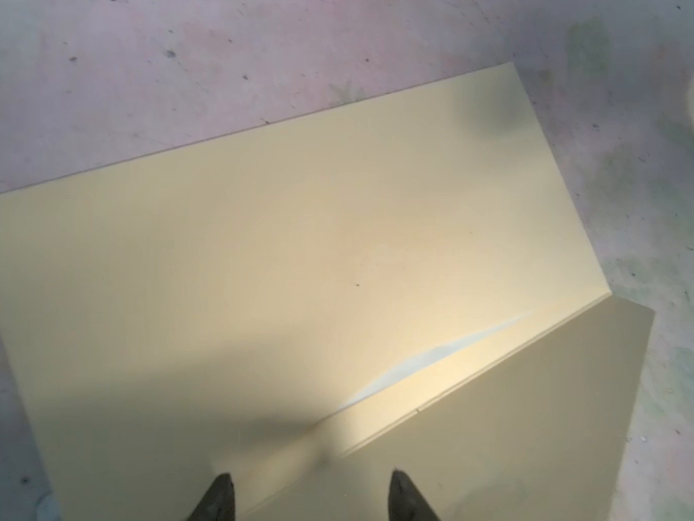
[request] Along the viewing direction, how far away is the surface at (x=40, y=383)? Answer in a sentence.
[reply] That's 8.6 cm.
[request] Tell me the distance from the viewpoint to the surface at (x=279, y=58). Answer in a sentence.
[reply] The surface at (x=279, y=58) sits about 13.8 cm away.
[request] Determine the additional camera distance of the surface at (x=630, y=68) over the surface at (x=309, y=478). Tell me briefly.
[reply] Around 11.2 cm deeper.
